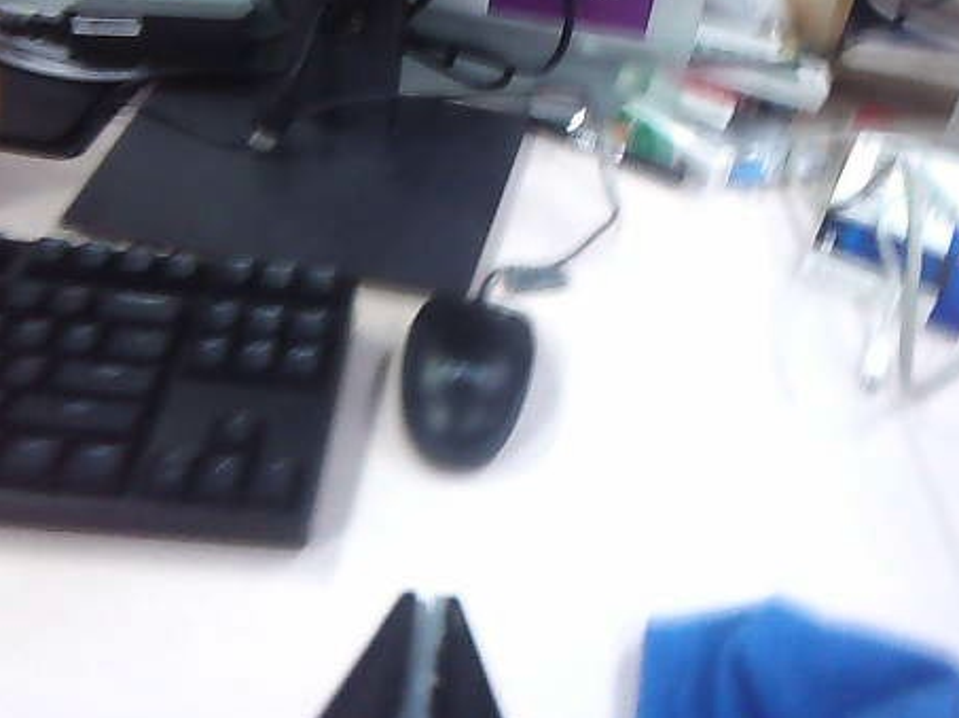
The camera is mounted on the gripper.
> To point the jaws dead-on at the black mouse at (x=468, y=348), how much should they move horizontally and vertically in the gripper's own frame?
Move the gripper 1.8 centimeters left and 18.5 centimeters down.
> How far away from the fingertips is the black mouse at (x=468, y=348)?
34.7 centimeters in a straight line.
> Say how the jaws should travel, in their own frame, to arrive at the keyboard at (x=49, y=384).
The fingertips will meet the keyboard at (x=49, y=384) after a gripper-frame move of 18.2 centimeters left, 16.4 centimeters down and 24.0 centimeters forward.
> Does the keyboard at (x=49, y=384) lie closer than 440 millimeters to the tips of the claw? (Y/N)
Y.
